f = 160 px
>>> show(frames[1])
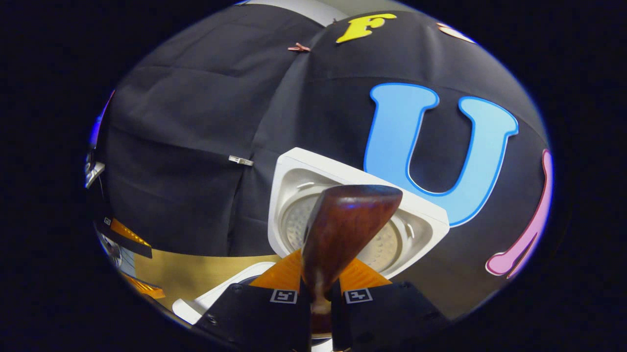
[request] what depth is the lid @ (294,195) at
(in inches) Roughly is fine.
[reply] 7 inches
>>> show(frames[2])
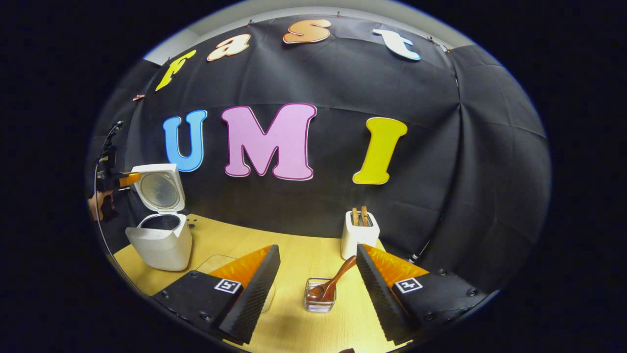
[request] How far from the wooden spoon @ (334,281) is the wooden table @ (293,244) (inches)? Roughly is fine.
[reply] 14 inches
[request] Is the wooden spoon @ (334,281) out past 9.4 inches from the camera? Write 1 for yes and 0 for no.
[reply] 1
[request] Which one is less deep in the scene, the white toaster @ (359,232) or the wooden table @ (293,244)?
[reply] the white toaster
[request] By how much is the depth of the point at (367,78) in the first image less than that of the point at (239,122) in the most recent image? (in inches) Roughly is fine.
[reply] 7 inches
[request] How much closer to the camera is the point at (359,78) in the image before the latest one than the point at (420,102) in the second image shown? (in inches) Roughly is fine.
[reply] 5 inches
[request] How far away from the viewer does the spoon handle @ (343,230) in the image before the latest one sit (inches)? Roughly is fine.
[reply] 3 inches
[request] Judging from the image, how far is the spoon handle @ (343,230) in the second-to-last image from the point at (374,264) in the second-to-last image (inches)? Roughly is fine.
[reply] 6 inches
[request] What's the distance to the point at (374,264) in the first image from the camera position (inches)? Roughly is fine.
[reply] 7 inches
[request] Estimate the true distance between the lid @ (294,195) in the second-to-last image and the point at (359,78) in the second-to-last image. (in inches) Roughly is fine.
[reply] 15 inches
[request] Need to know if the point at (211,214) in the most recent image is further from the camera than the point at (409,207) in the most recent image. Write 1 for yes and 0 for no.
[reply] 1
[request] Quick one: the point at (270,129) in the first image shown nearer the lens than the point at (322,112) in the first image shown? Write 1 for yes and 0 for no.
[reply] 0
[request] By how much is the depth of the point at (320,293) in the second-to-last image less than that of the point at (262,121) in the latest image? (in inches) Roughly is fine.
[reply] 17 inches
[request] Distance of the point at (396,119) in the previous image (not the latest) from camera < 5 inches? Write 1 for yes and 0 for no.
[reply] 0
